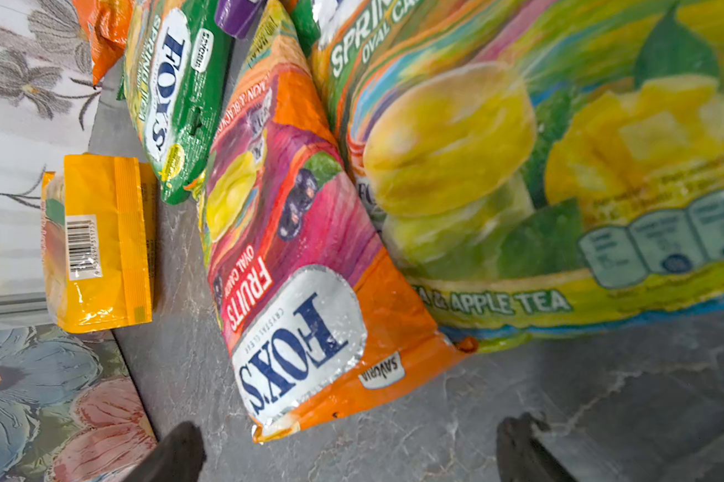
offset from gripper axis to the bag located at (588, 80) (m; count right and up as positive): (0.045, 0.080)
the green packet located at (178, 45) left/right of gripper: left
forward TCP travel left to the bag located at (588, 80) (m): 0.012
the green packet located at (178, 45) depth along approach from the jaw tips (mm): 198
